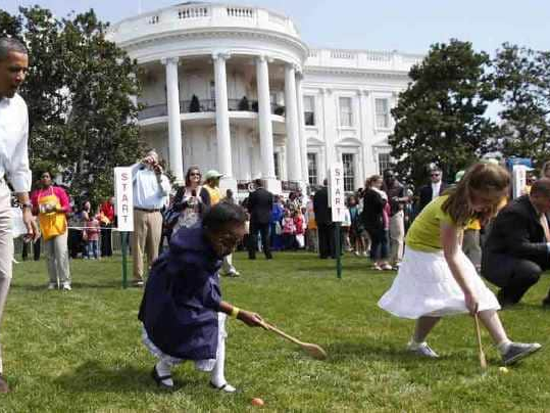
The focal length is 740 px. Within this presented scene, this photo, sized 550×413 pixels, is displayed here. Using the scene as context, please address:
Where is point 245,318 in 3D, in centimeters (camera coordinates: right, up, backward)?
(-17, -62, -414)

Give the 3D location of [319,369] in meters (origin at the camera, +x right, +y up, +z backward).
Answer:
(0.29, -1.05, -4.82)

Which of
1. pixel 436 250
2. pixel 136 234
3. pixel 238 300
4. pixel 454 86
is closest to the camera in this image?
pixel 436 250

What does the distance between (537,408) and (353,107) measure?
1764 inches

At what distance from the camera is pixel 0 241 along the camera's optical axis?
474 cm

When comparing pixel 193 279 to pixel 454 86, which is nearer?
pixel 193 279

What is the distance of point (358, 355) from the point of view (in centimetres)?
528

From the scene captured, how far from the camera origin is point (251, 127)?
39.8 metres

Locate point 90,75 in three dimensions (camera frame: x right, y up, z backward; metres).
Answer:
(-6.87, 4.88, -27.46)

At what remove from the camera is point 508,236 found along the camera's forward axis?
7.47 metres

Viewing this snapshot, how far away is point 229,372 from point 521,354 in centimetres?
186

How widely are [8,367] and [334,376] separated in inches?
85.4

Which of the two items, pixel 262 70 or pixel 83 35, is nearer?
pixel 83 35

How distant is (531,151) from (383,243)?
2638 cm

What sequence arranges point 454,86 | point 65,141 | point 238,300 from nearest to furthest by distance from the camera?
1. point 238,300
2. point 65,141
3. point 454,86

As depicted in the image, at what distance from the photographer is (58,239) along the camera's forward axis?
33.3 feet

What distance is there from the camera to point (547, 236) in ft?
24.4

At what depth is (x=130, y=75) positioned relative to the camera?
31714 millimetres

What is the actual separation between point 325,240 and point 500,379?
1270 cm

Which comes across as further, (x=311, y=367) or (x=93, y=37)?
(x=93, y=37)

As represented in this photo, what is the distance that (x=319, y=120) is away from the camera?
47.0 meters

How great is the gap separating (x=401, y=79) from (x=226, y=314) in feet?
151

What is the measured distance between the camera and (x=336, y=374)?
15.4 ft
